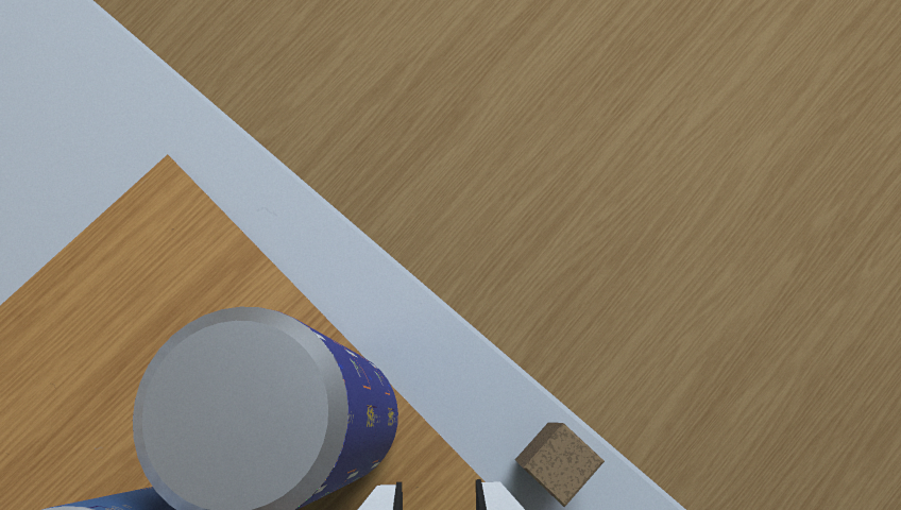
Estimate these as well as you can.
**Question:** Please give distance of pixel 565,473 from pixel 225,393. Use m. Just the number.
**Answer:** 0.120

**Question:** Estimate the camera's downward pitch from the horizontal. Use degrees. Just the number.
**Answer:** 78

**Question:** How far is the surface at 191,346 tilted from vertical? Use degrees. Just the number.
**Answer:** 90

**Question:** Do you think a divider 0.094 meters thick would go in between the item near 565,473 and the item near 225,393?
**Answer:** no

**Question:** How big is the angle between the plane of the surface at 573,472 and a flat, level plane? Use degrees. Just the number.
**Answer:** 0

